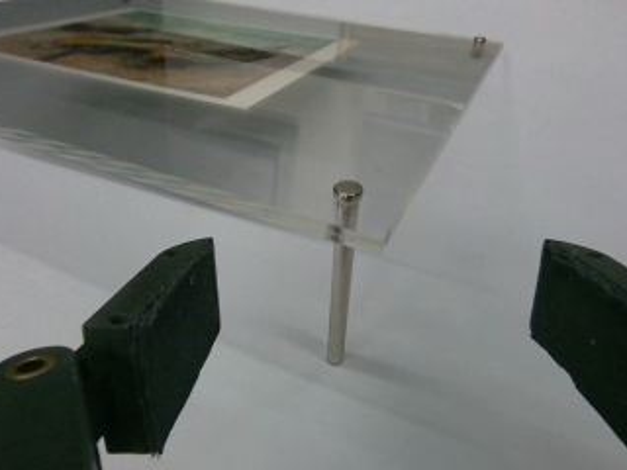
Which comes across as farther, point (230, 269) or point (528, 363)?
point (230, 269)

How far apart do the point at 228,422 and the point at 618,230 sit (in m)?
0.172

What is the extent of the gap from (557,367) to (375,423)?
65mm

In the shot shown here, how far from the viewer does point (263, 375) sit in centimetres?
14.8

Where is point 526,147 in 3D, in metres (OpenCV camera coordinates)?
(0.109, -0.045, 0.212)

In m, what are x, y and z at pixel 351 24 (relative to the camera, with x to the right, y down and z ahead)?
(0.029, -0.157, 0.315)

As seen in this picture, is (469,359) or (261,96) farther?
(261,96)

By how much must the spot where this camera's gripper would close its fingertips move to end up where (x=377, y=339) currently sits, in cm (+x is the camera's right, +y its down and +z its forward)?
(0.8, 3.1, 4.1)

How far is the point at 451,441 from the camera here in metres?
0.128

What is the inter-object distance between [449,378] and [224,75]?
15.8cm

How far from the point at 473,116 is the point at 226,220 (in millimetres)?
146

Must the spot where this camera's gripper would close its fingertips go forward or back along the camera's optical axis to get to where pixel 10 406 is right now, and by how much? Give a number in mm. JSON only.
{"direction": "back", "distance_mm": 56}

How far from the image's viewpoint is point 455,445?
0.418ft

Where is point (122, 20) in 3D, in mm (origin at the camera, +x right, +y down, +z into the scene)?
(-121, -137, 277)

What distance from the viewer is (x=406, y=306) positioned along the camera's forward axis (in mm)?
160

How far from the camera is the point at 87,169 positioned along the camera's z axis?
231 mm

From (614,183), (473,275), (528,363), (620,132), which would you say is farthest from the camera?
(620,132)

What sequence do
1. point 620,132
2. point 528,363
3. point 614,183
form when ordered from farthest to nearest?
point 620,132 → point 614,183 → point 528,363

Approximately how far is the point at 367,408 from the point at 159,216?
0.422 ft

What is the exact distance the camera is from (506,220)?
18.2cm

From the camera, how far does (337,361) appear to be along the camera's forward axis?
0.484 feet

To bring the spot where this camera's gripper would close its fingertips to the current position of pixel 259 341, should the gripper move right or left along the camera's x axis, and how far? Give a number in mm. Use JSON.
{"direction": "left", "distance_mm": 35}

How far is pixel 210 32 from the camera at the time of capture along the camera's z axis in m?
0.261

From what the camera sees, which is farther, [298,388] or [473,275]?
[473,275]

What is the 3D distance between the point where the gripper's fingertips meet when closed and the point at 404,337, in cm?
5.4

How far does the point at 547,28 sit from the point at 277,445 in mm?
318

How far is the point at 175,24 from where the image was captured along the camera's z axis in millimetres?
273
